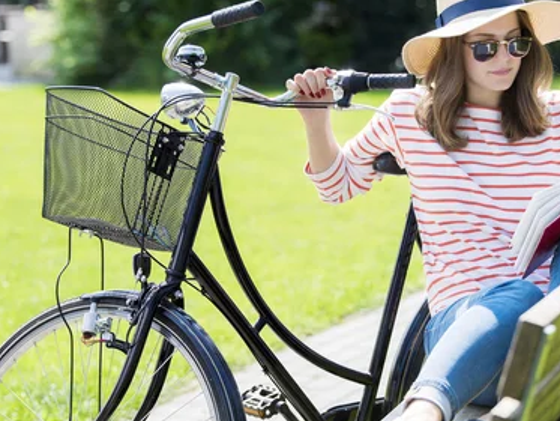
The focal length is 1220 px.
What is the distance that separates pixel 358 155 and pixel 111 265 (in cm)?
450

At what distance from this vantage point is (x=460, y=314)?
2.78 meters

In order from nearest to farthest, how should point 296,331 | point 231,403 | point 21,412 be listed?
point 231,403 < point 21,412 < point 296,331

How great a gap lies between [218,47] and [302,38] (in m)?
1.98

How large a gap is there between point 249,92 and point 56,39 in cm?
1871

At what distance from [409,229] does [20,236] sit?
221 inches

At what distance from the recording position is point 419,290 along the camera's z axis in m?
7.25

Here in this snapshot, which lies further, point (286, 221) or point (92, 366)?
point (286, 221)

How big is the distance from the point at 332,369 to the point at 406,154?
0.64 metres

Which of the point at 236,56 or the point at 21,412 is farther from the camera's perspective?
the point at 236,56

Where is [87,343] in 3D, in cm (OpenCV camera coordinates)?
(-46, 32, 297)

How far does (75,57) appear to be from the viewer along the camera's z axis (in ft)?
68.6

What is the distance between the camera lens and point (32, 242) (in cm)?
850

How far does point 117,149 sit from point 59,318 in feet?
1.46

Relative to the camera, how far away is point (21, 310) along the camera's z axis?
6473mm

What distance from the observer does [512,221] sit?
10.7ft

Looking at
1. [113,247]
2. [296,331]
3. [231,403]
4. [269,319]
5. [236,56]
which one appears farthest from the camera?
[236,56]

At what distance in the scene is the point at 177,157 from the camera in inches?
114

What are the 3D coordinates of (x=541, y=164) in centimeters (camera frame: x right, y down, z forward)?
(71, -12, 329)

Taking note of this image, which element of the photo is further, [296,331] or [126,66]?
[126,66]

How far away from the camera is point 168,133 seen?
2869mm

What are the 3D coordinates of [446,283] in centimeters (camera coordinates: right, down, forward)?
(44, 19, 321)

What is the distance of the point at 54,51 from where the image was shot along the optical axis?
2134 cm
